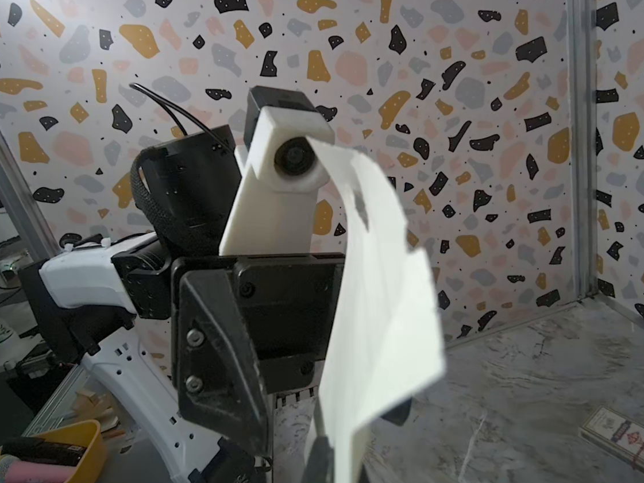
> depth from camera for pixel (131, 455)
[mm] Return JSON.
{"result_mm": 754}
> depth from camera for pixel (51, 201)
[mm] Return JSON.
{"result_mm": 691}
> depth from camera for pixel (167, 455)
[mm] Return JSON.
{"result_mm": 480}
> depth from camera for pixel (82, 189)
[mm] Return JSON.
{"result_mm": 693}
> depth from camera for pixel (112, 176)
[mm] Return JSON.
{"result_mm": 693}
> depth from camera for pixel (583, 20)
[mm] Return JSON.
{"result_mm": 661}
